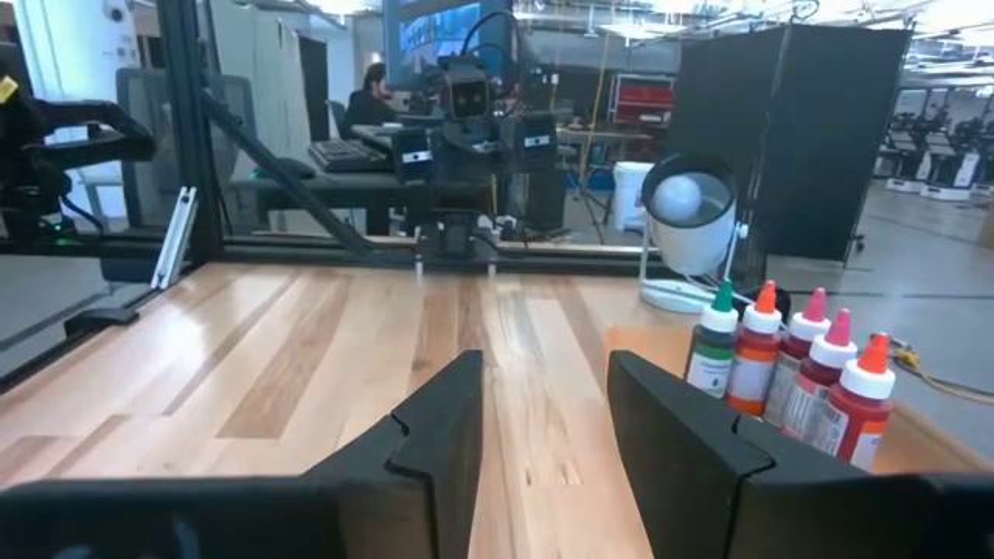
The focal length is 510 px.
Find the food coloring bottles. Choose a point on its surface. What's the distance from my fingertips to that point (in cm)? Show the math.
Where the fingertips would meet: at (547, 370), depth: about 10.9 cm
Food coloring bottles: at (757, 370), depth: about 41.0 cm
Ahead = object depth - fingertip depth = 41.0 - 10.9 = 30.1 cm
Right of the fingertips: about 20.0 cm
Down from the fingertips: about 5.2 cm
Distance = sqrt(ahead^2 + right^2 + down^2) = sqrt(30.1^2 + 20.0^2 + 5.2^2) = 36.5 cm
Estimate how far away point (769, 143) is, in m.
3.546
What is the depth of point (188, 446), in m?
0.358
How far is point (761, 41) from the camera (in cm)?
353.2
